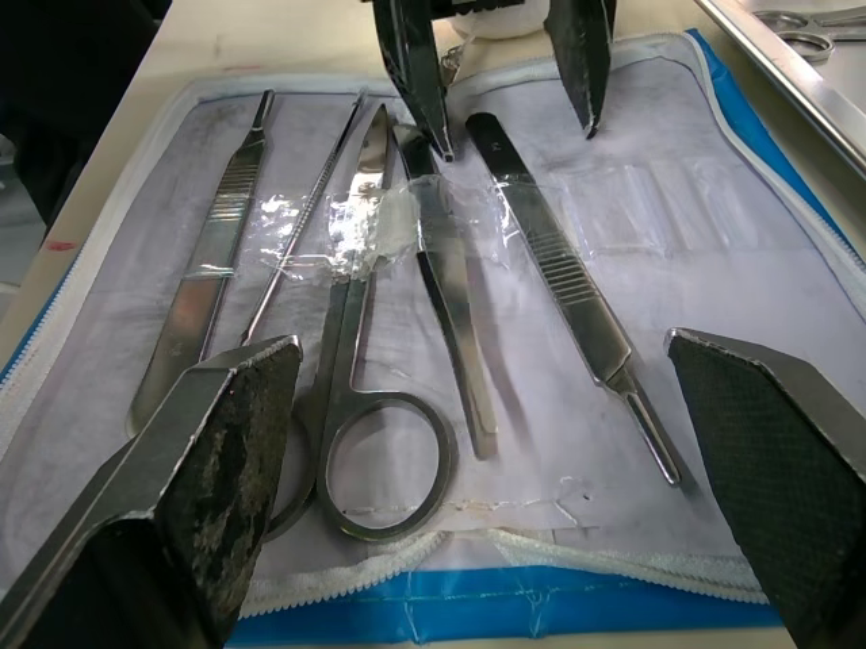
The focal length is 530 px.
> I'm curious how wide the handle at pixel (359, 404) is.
1 inch.
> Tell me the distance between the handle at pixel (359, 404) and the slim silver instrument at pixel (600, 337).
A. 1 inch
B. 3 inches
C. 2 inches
C.
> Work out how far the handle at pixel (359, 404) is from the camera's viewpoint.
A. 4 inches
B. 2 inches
A.
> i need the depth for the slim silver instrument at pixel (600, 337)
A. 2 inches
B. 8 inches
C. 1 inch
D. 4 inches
D.
